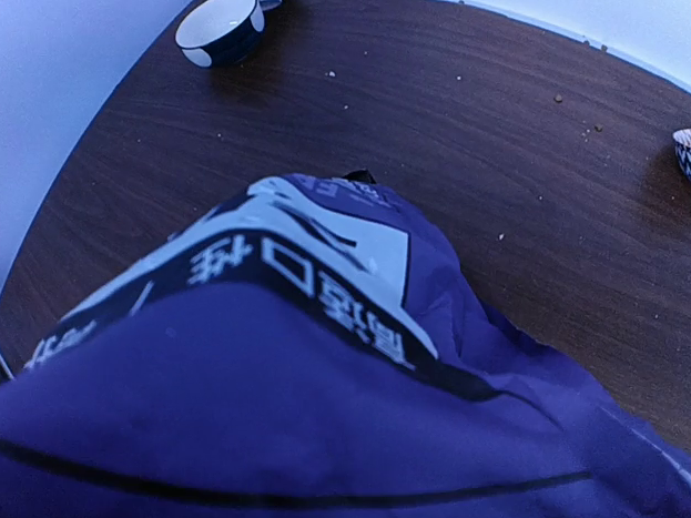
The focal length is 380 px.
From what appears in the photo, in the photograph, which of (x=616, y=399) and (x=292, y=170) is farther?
(x=292, y=170)

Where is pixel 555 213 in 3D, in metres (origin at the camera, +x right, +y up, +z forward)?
(0.180, 0.039, 0.287)

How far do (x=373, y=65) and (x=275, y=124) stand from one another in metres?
0.125

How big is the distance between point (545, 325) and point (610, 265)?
8.2 cm

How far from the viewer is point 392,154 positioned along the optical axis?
0.335 metres

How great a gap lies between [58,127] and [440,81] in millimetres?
564

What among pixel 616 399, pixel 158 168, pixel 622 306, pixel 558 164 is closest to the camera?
pixel 616 399

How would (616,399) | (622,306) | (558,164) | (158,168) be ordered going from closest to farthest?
1. (616,399)
2. (622,306)
3. (558,164)
4. (158,168)

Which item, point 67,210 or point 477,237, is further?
point 67,210

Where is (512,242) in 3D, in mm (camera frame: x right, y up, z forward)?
(137, 13, 289)

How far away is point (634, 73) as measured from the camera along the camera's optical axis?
0.312 m

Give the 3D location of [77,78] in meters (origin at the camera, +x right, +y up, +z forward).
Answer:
(-0.432, 0.287, 0.448)

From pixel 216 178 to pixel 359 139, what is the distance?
0.498 ft

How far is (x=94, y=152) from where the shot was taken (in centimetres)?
43.9

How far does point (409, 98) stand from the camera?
352 millimetres

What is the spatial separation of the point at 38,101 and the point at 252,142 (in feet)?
1.286

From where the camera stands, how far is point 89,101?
0.479 meters

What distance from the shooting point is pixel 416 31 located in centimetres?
38.2

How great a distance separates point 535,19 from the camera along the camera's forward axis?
1.193 feet

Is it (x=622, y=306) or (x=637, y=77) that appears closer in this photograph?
(x=622, y=306)

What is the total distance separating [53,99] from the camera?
1.401ft

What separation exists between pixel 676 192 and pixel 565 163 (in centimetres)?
12.8

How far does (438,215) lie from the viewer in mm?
308
